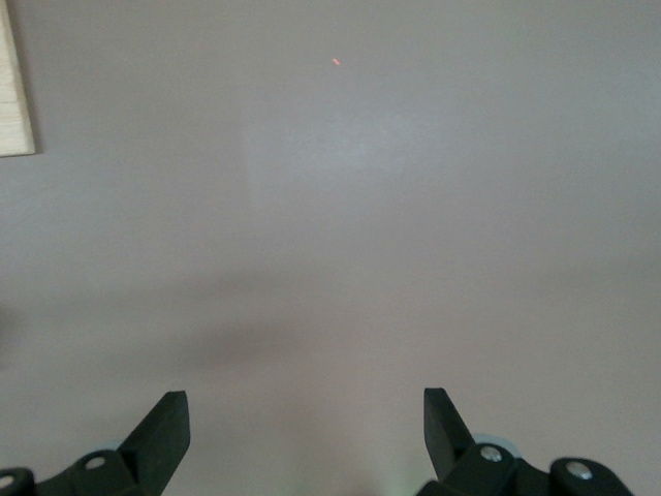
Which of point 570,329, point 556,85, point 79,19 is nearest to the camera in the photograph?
point 79,19

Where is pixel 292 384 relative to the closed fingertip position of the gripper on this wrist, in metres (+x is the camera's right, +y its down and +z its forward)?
(-0.051, 0.146, 0.445)

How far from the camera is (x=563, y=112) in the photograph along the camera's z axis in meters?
0.60

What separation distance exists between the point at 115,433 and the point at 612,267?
814mm

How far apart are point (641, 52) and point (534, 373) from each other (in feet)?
1.70

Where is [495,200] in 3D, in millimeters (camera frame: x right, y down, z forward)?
(245, -74, 603)

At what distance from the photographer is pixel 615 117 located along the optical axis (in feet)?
1.98

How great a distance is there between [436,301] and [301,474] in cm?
34.8

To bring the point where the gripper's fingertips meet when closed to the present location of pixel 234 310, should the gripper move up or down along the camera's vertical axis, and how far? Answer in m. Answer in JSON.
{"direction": "down", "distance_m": 0.029}

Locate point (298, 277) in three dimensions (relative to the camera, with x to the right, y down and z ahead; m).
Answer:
(-0.050, 0.041, 0.589)

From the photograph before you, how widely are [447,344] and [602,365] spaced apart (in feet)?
0.90

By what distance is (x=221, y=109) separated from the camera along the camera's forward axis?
548 millimetres

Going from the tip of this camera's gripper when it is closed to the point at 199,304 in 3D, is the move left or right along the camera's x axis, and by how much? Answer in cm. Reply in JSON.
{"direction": "left", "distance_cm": 18.2}

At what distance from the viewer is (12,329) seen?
1.827 feet

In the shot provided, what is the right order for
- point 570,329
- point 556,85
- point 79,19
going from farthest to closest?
point 570,329 → point 556,85 → point 79,19

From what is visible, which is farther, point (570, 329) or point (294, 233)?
point (570, 329)

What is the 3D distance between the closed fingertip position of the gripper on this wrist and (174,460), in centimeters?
5.4

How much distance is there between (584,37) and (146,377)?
81.7cm

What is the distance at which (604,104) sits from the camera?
1.970ft

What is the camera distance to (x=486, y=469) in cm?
9.7

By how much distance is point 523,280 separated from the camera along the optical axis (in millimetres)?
624

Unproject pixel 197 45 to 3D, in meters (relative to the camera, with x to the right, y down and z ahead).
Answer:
(-0.182, -0.275, 0.535)

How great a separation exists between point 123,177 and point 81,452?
1.348 ft

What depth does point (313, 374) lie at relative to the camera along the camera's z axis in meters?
0.61

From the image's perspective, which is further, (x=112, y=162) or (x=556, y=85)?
(x=556, y=85)

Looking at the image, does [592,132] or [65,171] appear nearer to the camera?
[65,171]

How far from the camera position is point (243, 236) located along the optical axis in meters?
0.57
